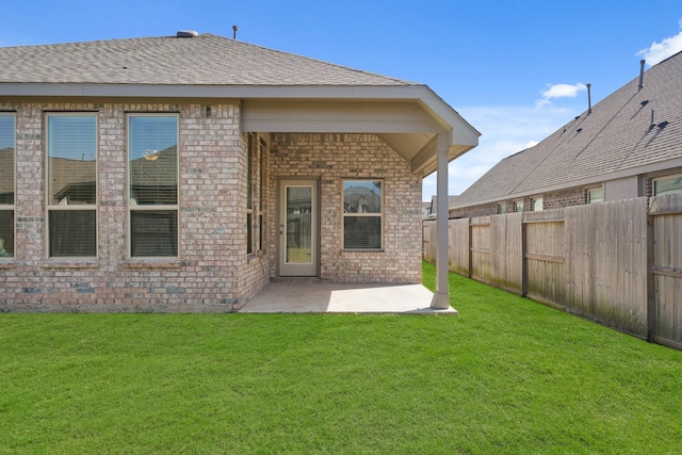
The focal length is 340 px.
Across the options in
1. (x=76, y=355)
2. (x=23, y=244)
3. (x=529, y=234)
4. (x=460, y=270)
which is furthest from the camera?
(x=460, y=270)

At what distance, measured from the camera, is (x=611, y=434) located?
2.36 m

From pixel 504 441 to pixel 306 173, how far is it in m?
6.70

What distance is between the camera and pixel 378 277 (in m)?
8.07

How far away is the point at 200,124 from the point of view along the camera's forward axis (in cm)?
540

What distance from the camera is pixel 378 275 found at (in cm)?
807

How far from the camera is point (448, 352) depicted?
147 inches

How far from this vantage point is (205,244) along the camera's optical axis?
540 centimetres

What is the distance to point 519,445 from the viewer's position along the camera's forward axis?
2.23 m

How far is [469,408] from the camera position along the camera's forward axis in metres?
2.65

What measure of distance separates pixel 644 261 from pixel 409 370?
3.41 meters

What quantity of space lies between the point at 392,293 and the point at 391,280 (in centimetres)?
129

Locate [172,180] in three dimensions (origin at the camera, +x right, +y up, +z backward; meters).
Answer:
(-2.68, 0.74, -5.44)

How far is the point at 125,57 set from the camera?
6.34m

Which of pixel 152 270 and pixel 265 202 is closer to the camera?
pixel 152 270

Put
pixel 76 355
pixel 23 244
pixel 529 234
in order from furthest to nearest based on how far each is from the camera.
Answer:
pixel 529 234, pixel 23 244, pixel 76 355

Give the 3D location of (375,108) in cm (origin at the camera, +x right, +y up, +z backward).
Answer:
(56, 192, -550)

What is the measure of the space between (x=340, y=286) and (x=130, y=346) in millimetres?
4452

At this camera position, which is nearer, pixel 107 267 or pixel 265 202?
pixel 107 267

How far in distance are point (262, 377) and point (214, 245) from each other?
2.82m

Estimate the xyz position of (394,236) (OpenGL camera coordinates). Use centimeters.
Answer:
(127, -20, -809)

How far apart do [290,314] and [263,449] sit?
3.02 metres
